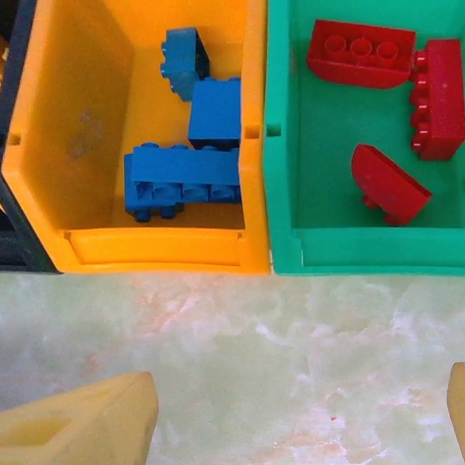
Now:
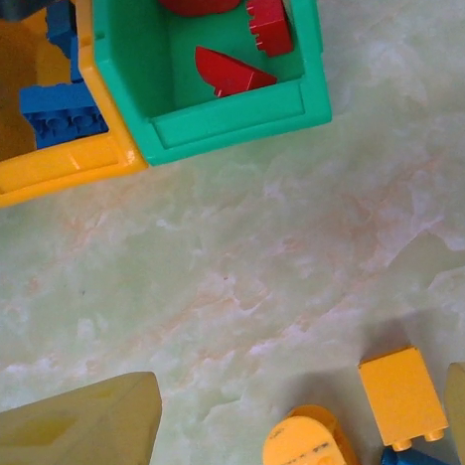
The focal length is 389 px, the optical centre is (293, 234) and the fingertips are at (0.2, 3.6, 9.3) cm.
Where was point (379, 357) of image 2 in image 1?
out of view
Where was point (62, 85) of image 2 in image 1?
[181, 149]
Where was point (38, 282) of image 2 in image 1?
[97, 362]
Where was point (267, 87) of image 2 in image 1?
[450, 231]
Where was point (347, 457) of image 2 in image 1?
out of view
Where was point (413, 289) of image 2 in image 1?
out of view
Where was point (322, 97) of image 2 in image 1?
out of view
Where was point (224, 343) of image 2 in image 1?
out of view
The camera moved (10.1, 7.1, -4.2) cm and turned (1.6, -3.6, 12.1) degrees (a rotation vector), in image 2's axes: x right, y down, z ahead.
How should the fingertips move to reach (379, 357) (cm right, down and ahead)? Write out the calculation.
In image 1: out of view, so can't triangulate
Estimated depth ≈ 19.3 cm
Right of the camera = (x − centre x) × depth / focal length = (379 − 293) × 19.3 / 389 = 4.3 cm
Down from the camera = (y − centre y) × depth / focal length = (357 − 234) × 19.3 / 389 = 6.1 cm
From the fingertips = (right, down, depth) − fingertips = (4.3, 6.1, 19.3) − (0.2, 3.6, 9.3) = (4.1, 2.5, 10.0) cm
Between the fingers? no
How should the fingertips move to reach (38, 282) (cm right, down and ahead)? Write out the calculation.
In image 1: (97, 362)
Lens distortion: small
Corrected for the turn = (97, 362) rotated by (-1.6, 3.6, -12.1) degrees = (156, 406)
Disparity in y = 406 − 282 = 124 px
Pixels from centre = 406 − 234 = 172 px
Depth = (focal length × move down − pixels from centre × move ahead) / disparity = (389 × 7.1 − 172 × (-4.2)) / 124 = (2761.9 − (-722.4)) / 124 = 3484.3 / 124 = 28.1 cm
Right of the camera ≈ -18.8 cm
Down from the camera ≈ 3.6 cm
From the fingertips = (right, down, depth) − fingertips = (-18.8, 3.6, 28.1) − (0.2, 3.6, 9.3) = (-19.0, 0.0, 18.8) cm
Between the fingers? no
